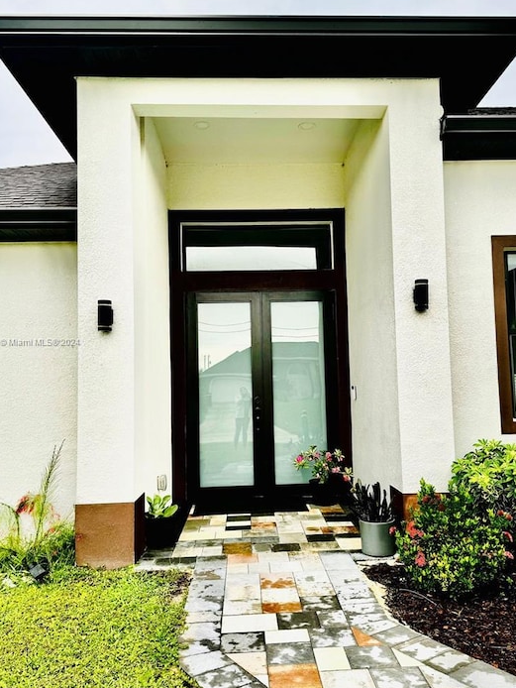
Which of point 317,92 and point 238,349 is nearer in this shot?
point 317,92

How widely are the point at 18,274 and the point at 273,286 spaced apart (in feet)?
8.80

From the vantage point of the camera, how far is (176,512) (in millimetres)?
4942

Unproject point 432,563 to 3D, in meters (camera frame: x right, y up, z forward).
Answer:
(1.13, -1.42, 3.34)

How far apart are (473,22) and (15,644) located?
518cm

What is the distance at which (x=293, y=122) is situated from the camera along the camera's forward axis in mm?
4887

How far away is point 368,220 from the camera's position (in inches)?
196

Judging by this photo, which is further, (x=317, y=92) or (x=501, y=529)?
(x=317, y=92)

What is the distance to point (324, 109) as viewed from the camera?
4.34 metres

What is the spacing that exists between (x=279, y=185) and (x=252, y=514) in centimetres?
370

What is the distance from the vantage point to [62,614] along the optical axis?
3.21 metres

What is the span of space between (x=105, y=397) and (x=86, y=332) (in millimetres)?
524

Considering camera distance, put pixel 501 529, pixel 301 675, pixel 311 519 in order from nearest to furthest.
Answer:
pixel 301 675, pixel 501 529, pixel 311 519

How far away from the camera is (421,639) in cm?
282

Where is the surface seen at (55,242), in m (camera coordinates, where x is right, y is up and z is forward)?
(-1.89, 0.95, 4.90)

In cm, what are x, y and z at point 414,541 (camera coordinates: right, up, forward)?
(106, -134, 351)

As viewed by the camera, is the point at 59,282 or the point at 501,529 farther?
the point at 59,282

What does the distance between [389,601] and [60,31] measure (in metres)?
4.62

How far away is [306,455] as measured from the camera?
19.3ft

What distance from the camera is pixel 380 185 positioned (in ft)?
14.9

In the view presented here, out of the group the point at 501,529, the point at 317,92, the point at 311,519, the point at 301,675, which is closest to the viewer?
the point at 301,675

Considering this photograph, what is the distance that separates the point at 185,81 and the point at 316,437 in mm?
3957

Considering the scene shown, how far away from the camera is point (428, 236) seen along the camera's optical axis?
4.23 m
